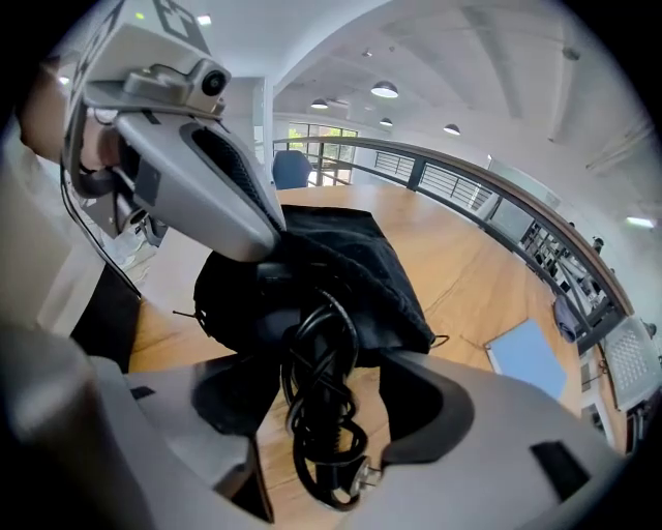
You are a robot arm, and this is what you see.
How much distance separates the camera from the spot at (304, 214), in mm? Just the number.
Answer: 315
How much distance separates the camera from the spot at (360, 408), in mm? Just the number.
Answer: 106
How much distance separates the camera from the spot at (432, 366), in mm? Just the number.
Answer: 64
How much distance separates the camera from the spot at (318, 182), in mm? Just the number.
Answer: 1788
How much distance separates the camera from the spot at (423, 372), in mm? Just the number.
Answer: 62
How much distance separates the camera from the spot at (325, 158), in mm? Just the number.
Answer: 1455
